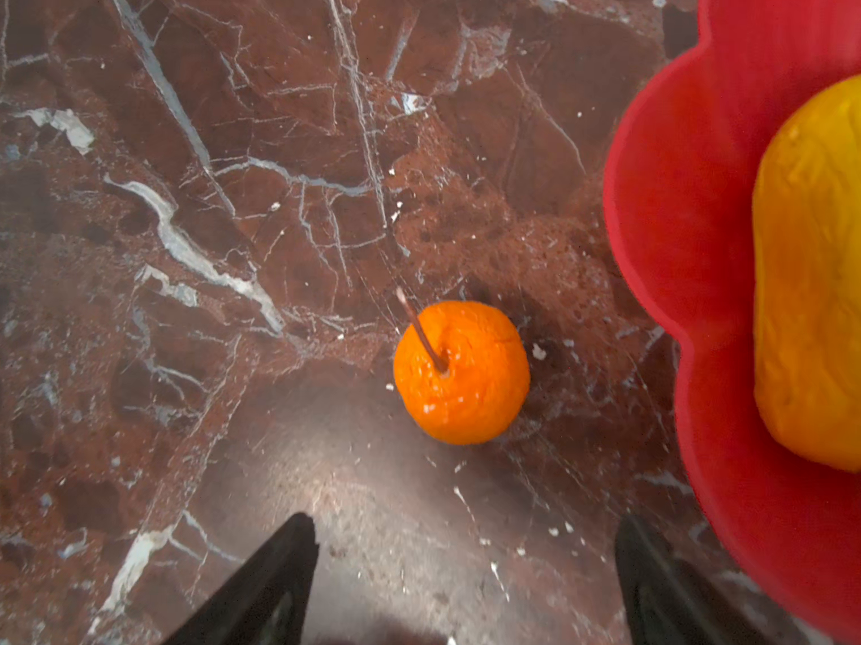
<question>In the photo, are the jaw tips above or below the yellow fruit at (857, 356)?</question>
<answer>The jaw tips appear below the yellow fruit at (857, 356) in the photo.</answer>
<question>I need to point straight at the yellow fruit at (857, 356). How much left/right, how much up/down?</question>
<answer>Roughly 4.4 inches to the right and 1.1 inches up.</answer>
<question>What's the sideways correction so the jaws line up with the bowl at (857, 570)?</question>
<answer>Close to 4.2 inches to the right.</answer>
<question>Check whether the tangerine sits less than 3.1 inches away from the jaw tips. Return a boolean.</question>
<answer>true</answer>
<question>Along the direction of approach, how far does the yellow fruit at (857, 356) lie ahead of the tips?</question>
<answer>Roughly 1.1 inches.</answer>
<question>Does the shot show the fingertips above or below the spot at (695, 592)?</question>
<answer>The fingertips appear above the spot at (695, 592) in the shot.</answer>
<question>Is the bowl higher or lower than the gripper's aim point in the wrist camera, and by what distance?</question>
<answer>Offset is 0.7 inches down.</answer>
